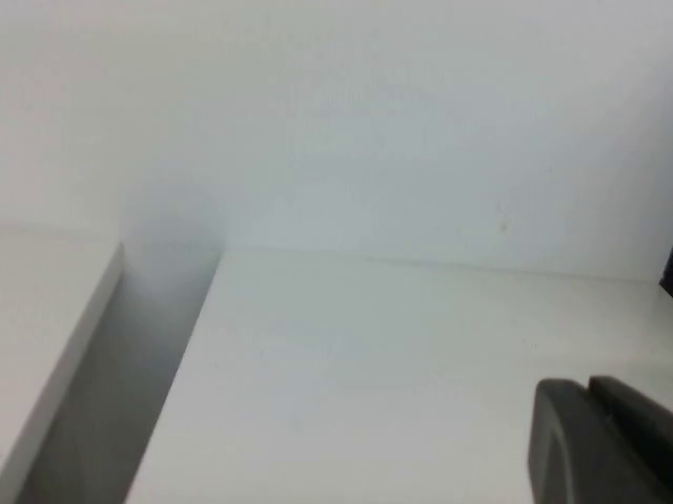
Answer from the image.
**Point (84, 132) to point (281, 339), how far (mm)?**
They're about 263 mm apart.

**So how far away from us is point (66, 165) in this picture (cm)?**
Around 58.9 cm.

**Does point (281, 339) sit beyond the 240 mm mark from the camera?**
Yes

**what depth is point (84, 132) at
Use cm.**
It's about 57.4 cm away.

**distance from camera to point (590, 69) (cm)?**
54.1 cm, roughly.

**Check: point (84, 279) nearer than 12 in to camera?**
No

